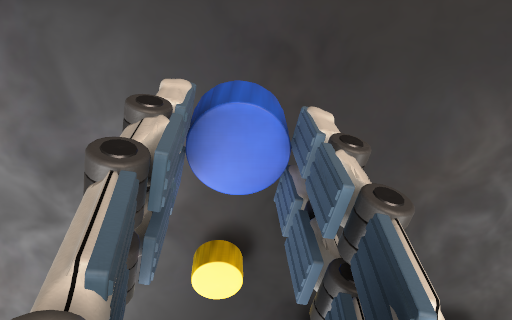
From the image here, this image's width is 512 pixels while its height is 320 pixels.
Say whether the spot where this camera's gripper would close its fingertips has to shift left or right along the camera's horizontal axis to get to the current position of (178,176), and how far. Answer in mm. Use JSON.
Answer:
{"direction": "left", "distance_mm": 23}

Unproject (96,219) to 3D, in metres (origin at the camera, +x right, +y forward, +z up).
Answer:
(-0.029, 0.071, -0.011)

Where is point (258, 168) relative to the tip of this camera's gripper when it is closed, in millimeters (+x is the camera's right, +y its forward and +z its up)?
(8, 17, 0)

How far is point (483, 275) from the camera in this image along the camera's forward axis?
0.385 meters

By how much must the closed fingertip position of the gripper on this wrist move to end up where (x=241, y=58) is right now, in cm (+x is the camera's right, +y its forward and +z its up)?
(-0.3, 12.1, 7.4)

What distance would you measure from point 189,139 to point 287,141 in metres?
0.040

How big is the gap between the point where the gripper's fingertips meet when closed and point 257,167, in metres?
0.018

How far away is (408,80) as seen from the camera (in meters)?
0.284

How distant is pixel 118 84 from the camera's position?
0.273 metres

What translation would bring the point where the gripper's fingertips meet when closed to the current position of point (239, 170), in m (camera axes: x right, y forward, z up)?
(0.000, 0.017, -0.001)

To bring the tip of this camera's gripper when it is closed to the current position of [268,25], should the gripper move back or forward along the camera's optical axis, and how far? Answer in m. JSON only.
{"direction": "forward", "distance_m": 0.111}

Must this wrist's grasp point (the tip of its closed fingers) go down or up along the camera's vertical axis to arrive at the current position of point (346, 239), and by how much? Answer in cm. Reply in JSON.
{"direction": "down", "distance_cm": 1.9}

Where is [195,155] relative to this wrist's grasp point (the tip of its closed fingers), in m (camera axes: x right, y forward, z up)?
(-0.019, 0.013, 0.005)

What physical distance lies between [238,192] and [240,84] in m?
0.048

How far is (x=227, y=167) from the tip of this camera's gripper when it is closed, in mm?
17

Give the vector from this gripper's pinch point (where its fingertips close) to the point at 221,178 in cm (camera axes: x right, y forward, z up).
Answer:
(-0.8, 1.8, -0.5)

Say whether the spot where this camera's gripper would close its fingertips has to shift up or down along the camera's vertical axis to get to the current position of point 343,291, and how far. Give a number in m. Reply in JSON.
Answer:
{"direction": "down", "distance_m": 0.034}

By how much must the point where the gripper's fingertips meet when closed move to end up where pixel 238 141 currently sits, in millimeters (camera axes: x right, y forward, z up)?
(-1, 10, 11)

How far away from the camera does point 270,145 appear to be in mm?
160

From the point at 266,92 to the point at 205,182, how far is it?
0.049 meters
